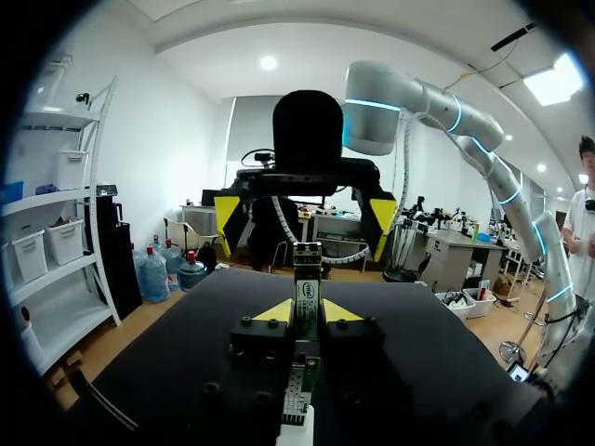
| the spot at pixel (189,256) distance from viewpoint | 135.3 cm |
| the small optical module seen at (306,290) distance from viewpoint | 10.6 cm |
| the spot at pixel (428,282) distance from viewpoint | 166.0 cm |
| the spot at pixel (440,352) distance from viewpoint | 25.2 cm |
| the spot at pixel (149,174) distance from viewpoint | 161.6 cm |
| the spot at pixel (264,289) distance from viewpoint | 49.0 cm |
